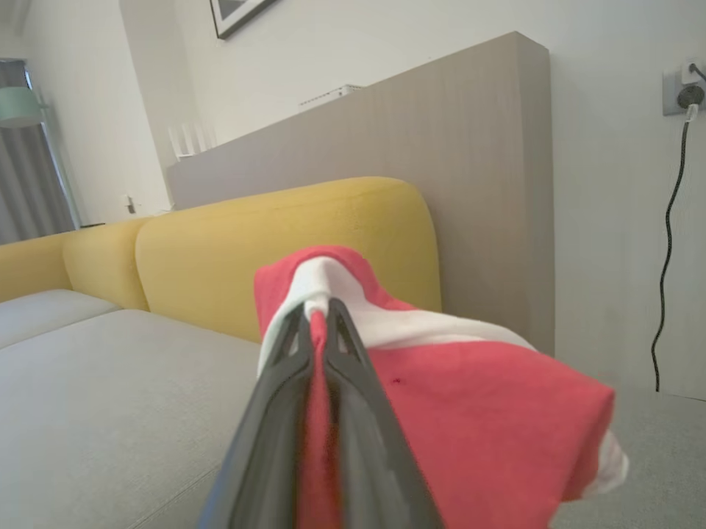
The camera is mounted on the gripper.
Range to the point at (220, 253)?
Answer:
36.1 inches
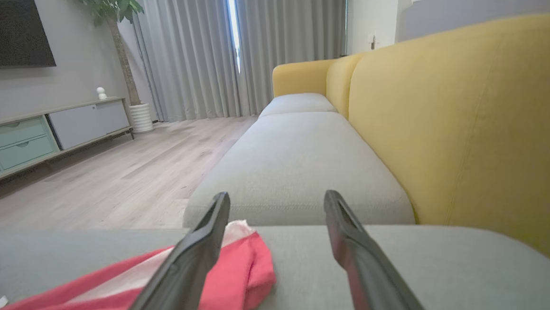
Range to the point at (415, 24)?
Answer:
50.2 inches
